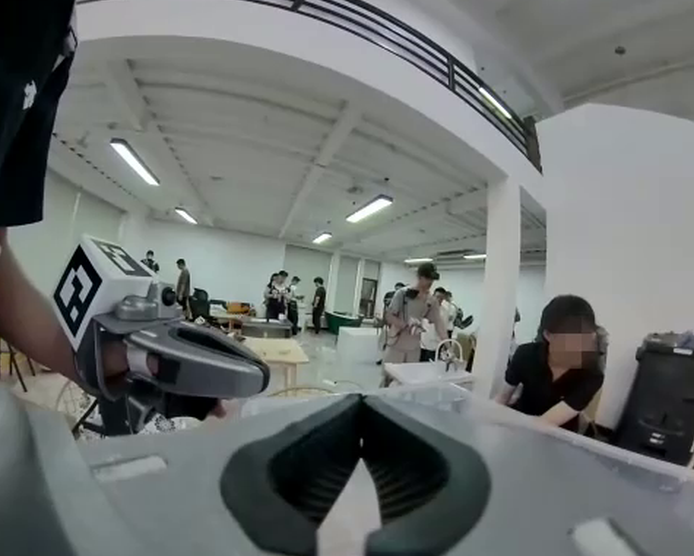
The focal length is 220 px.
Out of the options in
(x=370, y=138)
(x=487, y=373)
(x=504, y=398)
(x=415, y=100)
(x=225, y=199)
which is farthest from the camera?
(x=225, y=199)

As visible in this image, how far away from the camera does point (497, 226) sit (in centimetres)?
175.6

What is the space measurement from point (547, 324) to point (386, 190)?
274.0cm

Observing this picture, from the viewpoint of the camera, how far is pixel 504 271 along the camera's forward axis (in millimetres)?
1641

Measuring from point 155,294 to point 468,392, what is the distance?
0.542 metres

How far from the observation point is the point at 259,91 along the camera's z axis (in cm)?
146.5

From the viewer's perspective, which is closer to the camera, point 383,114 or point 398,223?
point 383,114

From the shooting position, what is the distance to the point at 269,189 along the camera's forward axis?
330.0 cm

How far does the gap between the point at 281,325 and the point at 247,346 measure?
134.8 cm

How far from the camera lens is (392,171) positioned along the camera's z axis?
250.6 cm

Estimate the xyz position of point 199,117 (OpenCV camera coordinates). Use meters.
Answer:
(-1.465, -1.576, 1.705)

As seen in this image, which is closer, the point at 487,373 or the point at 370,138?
the point at 487,373

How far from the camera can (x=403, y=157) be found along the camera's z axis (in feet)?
7.206

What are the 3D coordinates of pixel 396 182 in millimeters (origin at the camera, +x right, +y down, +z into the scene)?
(636, -1256, 2722)

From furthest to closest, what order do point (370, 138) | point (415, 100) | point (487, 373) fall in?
1. point (370, 138)
2. point (487, 373)
3. point (415, 100)

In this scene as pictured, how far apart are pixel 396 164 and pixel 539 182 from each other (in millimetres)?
1735

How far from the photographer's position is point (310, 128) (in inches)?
75.15

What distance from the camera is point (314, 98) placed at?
5.096ft

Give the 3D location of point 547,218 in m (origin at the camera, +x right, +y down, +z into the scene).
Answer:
(2.309, -0.719, 1.965)

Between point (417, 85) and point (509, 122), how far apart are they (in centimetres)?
190.5

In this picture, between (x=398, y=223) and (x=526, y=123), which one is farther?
(x=398, y=223)

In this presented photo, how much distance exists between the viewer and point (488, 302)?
68.01 inches

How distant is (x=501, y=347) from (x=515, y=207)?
1283 millimetres
